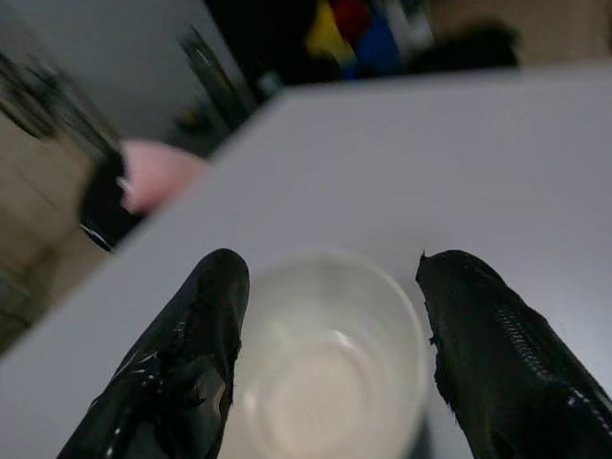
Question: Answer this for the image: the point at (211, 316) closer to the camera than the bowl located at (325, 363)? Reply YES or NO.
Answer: YES.

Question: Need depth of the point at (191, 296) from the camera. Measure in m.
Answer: 0.07 meters.

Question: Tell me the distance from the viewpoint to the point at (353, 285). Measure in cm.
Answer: 24 centimeters.

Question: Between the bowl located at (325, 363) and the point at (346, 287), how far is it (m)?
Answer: 0.05 meters.

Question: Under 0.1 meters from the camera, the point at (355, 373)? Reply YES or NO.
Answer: NO.

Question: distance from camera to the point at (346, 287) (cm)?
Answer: 24 centimeters.

